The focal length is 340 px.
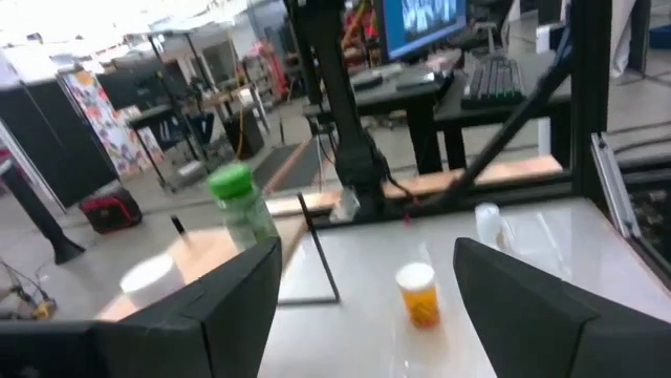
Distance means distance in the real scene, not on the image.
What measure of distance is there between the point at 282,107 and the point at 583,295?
556.2 centimetres

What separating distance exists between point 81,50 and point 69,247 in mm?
2619

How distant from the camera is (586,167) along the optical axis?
1.676 feet

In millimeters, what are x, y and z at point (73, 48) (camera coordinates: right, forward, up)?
(-3326, 4218, 1798)

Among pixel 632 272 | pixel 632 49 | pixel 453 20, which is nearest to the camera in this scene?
pixel 632 272

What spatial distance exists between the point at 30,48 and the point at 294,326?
538.1 centimetres

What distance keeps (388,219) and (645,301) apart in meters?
0.370

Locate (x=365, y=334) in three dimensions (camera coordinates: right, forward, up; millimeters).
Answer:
(34, 425, -179)

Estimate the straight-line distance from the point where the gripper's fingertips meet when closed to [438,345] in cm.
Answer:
33.0

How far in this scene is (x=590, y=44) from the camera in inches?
17.29

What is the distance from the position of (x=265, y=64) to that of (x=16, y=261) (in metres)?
3.694

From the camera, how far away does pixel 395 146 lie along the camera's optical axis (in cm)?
323.1

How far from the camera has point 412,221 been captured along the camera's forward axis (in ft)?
2.030

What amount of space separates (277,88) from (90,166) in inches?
107.47

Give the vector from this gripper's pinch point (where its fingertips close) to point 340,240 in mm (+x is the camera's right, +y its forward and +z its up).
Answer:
(-7, 521, -71)

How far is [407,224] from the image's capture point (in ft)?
2.011

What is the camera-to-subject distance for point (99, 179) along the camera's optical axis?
4527 mm

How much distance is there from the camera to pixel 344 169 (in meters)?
0.620

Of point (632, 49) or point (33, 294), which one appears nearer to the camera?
point (33, 294)

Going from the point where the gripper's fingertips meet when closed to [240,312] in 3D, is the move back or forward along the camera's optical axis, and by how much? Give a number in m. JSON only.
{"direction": "back", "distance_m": 0.036}

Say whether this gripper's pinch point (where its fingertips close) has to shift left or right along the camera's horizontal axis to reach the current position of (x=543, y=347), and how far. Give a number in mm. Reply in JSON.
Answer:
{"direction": "right", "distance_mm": 31}

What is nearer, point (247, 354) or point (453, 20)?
point (247, 354)

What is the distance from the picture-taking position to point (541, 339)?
6.7 centimetres

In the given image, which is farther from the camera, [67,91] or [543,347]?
[67,91]

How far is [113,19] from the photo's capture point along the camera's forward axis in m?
4.332

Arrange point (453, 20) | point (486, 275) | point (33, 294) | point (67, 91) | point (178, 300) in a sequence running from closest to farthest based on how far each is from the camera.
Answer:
point (178, 300) < point (486, 275) < point (453, 20) < point (33, 294) < point (67, 91)

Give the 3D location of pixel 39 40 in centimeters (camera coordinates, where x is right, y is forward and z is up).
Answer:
(-358.7, 403.1, 181.5)
